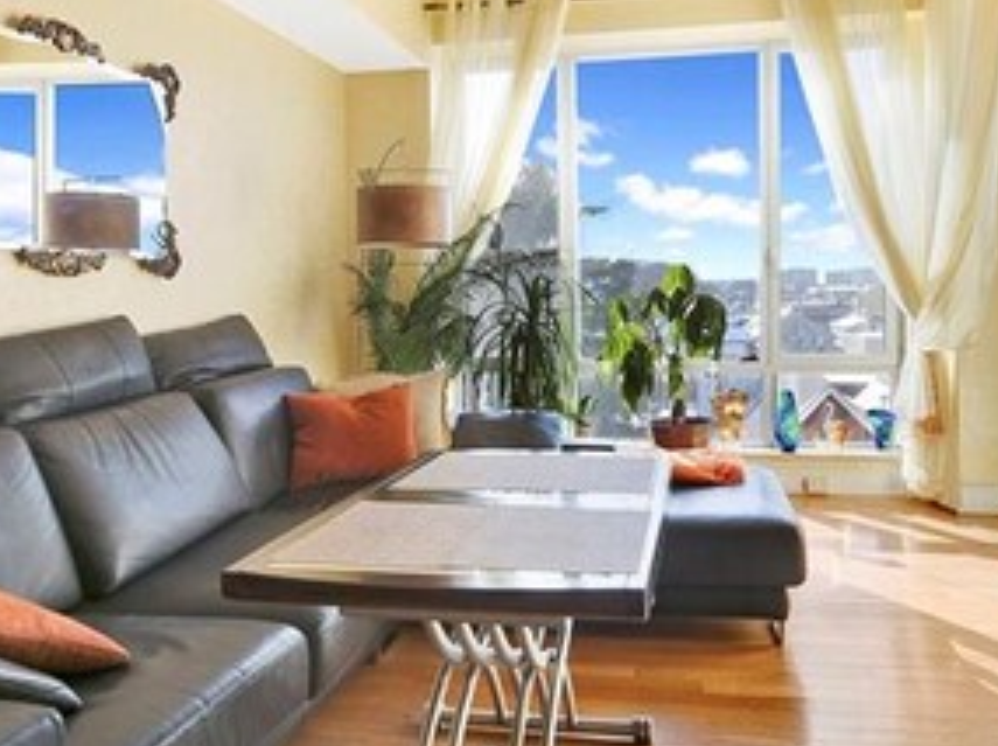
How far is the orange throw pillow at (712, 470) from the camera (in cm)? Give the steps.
Endpoints: (669, 470), (746, 470)
True size ≈ 28.9 cm
Apparent size = 746 - 669 = 77 px
Focal length ≈ 900 px
Distance = focal length × true size / apparent size = 900 × 28.9 / 77 = 337.8 cm
